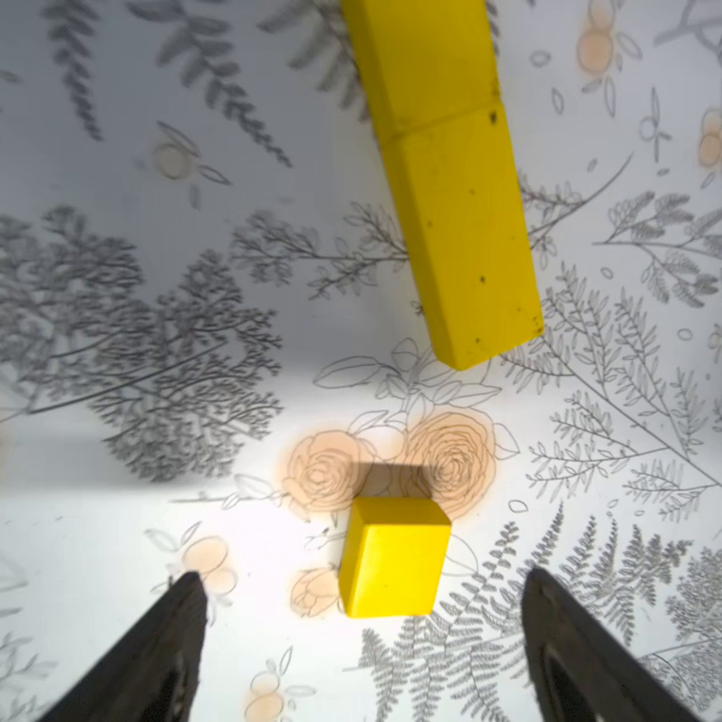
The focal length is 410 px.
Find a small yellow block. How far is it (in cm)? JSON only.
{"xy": [398, 530], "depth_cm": 12.2}
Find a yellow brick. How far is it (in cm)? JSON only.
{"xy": [450, 169], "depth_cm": 10.1}
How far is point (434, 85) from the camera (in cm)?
9.5
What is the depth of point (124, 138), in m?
0.094
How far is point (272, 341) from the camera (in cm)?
11.3
